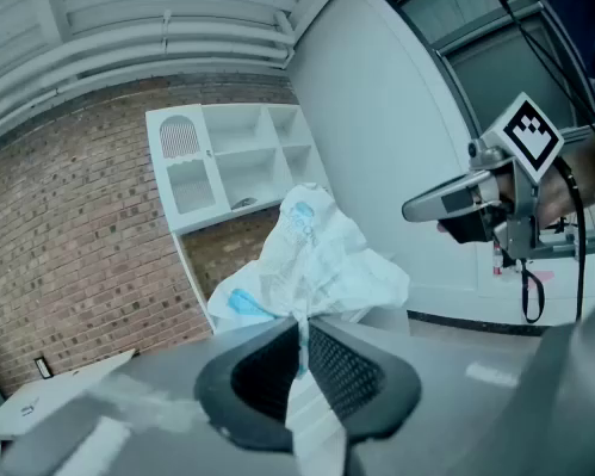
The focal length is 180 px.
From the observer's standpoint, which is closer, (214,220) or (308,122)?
(214,220)

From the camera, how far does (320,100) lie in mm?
1279

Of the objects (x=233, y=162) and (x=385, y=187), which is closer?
(x=233, y=162)

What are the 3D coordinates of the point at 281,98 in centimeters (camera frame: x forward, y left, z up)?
(140.5, 14.8, 129.8)

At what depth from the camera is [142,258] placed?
0.888 m

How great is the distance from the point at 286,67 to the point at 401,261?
2.102 metres

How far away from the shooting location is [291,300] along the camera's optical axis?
107 millimetres

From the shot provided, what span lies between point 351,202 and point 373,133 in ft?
1.900

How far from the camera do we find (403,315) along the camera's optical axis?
1108 millimetres

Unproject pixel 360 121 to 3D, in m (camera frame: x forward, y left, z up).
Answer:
(1.103, -0.455, 0.834)

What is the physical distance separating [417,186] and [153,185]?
5.489 ft

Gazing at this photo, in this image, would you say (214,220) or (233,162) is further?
(233,162)

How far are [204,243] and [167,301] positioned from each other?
42.8cm

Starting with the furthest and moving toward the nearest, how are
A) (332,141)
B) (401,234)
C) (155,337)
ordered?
(332,141) > (401,234) > (155,337)

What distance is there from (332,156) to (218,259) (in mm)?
1203

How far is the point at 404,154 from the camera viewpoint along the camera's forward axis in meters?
0.972

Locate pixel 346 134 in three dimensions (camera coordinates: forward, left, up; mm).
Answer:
(1239, -379, 800)

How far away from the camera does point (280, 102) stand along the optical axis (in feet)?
4.590

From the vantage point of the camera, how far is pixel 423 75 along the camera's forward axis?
66.4 centimetres

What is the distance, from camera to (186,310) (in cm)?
100.2

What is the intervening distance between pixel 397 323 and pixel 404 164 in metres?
1.063

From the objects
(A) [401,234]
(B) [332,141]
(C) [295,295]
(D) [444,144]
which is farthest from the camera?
(B) [332,141]

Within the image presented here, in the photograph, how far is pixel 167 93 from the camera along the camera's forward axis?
92.9 centimetres
